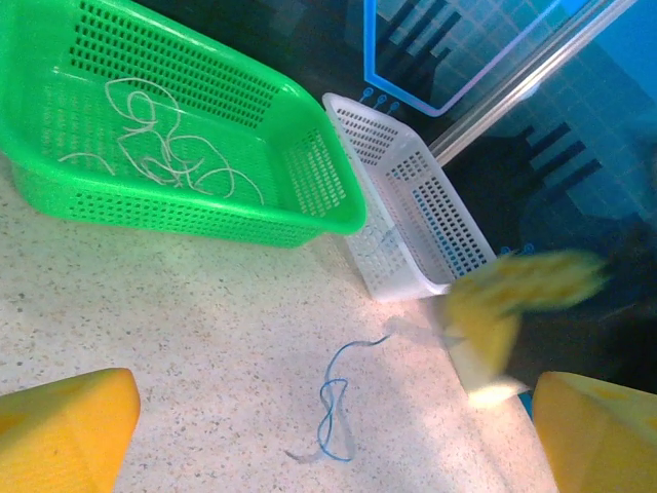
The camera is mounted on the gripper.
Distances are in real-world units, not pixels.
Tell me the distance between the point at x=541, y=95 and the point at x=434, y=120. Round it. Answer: 20cm
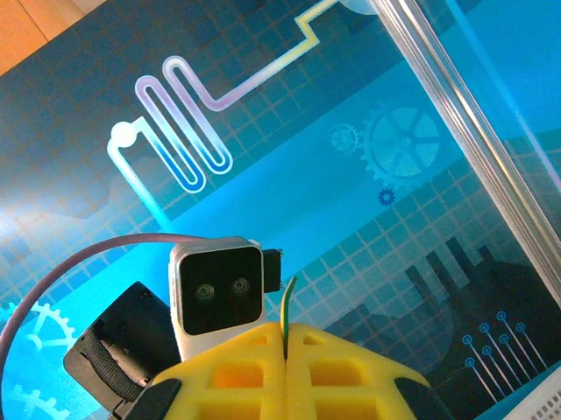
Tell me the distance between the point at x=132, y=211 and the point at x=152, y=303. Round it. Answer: 36cm
